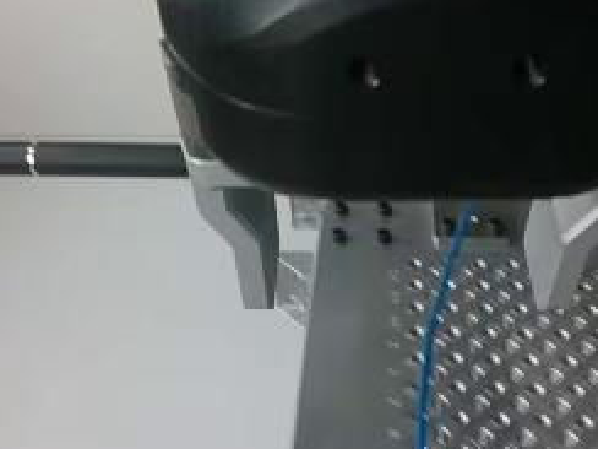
**Question:** i need the depth for the spot at pixel (106,195)
Round it.
**Answer:** Looks like 173 centimeters.

**Question:** Report the depth value at the spot at pixel (82,8). Round it.
**Answer:** It's about 171 centimeters away.

**Question:** If I'm looking through this camera, how far away is the spot at pixel (55,25)? Round it.
**Answer:** Depth: 174 centimeters.

**Question:** distance the spot at pixel (106,195) and the spot at pixel (386,249)
Round it.
**Answer:** I get 135 centimeters.

**Question:** How far back from the lens is the spot at pixel (140,396)? Round it.
**Answer:** About 123 centimeters.

**Question:** From this vantage point, how far off is the spot at pixel (386,249)? Round it.
**Answer:** Close to 47 centimeters.

**Question:** Estimate depth: the spot at pixel (33,69). Round it.
**Answer:** It's 182 centimeters away.

**Question:** Depth estimate for the spot at pixel (442,263), please. Round it.
**Answer:** Maybe 46 centimeters.

